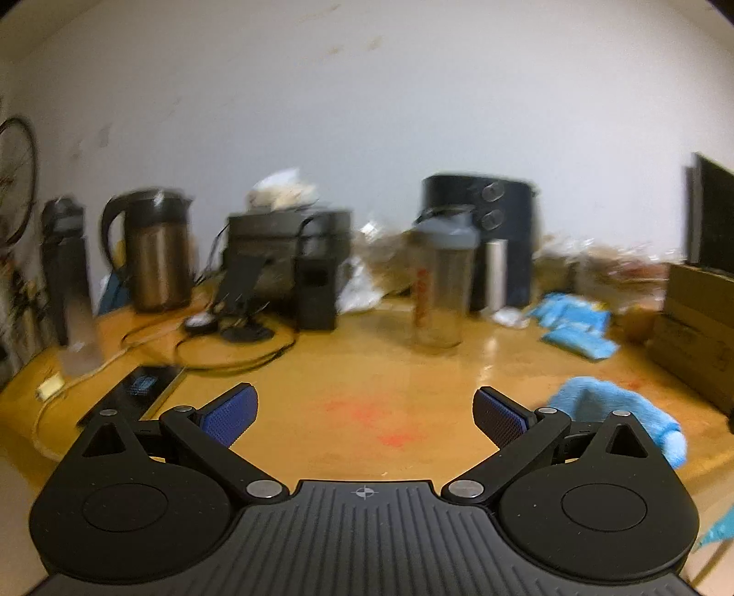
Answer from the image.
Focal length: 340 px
Between the surface at x=411, y=23 and the surface at x=194, y=170, which is further from where the shot was taken? The surface at x=194, y=170 is the farther one.
Taking depth into account, what's the distance between the surface at x=460, y=46 and the surface at x=202, y=65 (cm)? About 95.8 centimetres.
Estimate how far from the lens the surface at x=334, y=257 is. I need it in cm. Estimated at 53.8 centimetres.
Tell me the distance from the viewpoint to the surface at x=460, y=46. I need it in cm. It's roughly 88.5 centimetres from the lens.
Please verify whether the lens is less than 20 centimetres from the surface at x=205, y=358. (yes/no) no
